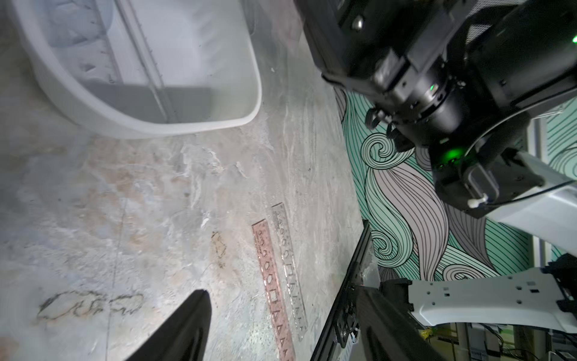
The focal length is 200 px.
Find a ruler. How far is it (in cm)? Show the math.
Pixel: (279, 212)
Edges: (277, 204), (303, 335)
Size in the image = sqrt((303 - 277)^2 + (335 - 204)^2) = 134 px
Actual size: about 21.0 cm
Depth = focal length * actual size / size in the image = 200 * 21.0 / 134 = 31.3 cm
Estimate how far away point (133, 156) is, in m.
0.171
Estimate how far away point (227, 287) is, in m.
0.229
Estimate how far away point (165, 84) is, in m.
0.199
